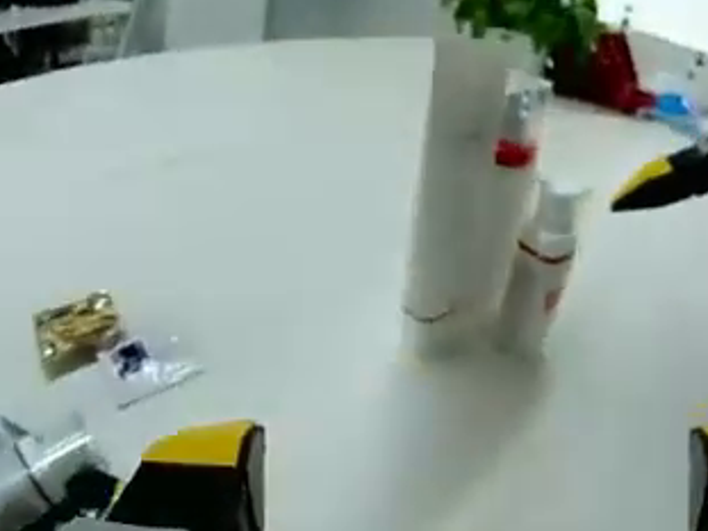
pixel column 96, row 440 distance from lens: 225 mm
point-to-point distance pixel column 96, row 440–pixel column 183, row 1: 2900 mm
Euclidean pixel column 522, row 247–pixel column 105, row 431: 259 mm
